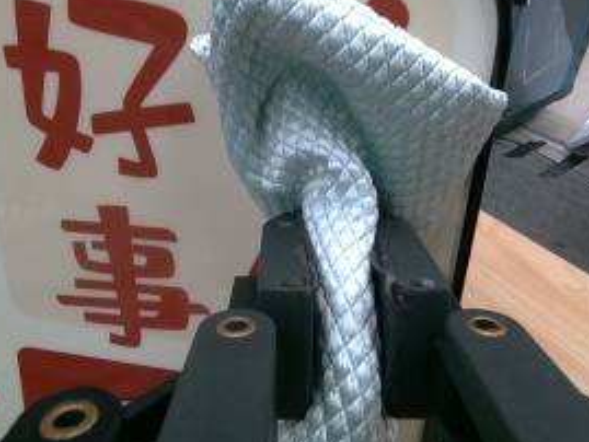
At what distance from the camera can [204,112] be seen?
117 millimetres

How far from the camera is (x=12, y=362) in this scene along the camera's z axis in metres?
0.16

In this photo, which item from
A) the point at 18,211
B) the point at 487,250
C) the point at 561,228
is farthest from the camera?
the point at 561,228

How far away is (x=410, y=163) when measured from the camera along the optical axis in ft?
0.29

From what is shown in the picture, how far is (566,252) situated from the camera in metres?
1.29

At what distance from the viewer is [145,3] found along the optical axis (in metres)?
0.11

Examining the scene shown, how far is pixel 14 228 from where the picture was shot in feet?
0.45

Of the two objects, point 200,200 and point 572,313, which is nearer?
point 200,200

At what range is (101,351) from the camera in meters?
0.15

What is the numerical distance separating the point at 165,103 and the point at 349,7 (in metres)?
0.06

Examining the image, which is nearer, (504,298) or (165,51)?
(165,51)

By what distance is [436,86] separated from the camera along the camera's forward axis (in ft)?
0.27

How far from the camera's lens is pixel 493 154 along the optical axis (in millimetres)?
1633

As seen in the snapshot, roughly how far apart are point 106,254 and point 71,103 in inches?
1.67

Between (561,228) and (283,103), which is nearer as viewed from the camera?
(283,103)

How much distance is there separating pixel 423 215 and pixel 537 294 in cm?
33.5

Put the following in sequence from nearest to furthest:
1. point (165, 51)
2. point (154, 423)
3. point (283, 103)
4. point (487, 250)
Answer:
point (154, 423) < point (283, 103) < point (165, 51) < point (487, 250)

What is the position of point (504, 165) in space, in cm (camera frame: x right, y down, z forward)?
(70.3, -18.6, 159.0)

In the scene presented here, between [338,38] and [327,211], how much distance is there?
1.19 inches

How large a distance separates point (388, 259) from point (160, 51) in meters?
0.07

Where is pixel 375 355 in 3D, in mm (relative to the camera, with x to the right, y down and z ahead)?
(14, 23, 81)

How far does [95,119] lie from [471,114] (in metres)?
0.09

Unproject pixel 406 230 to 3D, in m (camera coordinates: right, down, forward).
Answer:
(0.022, 0.002, 0.092)
